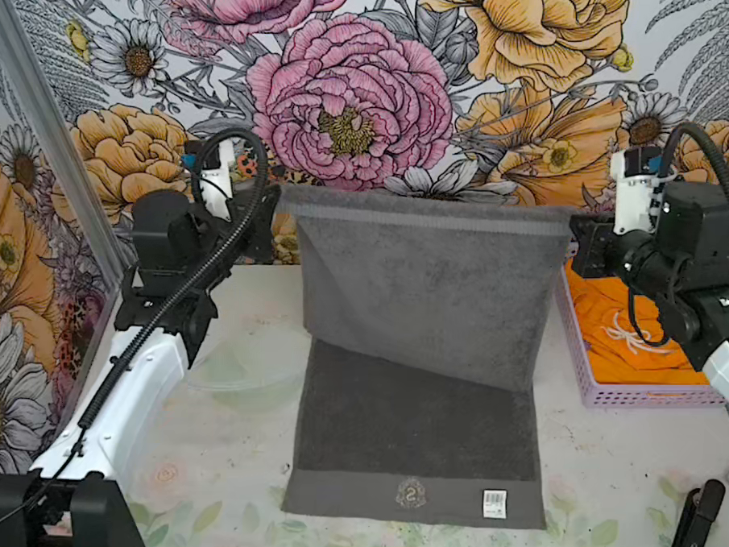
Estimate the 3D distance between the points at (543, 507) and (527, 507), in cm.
2.5
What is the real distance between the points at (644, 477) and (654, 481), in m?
0.019
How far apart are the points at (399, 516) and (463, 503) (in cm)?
9.9
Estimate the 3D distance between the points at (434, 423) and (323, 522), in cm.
24.7
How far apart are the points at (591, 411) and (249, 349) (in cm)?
61.2
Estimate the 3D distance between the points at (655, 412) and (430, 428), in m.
0.378
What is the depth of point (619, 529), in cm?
90.9
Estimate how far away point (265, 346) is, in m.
1.121
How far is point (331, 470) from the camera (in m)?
0.944
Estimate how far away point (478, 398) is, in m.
1.028
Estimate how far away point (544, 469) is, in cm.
96.6
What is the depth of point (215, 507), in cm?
92.1
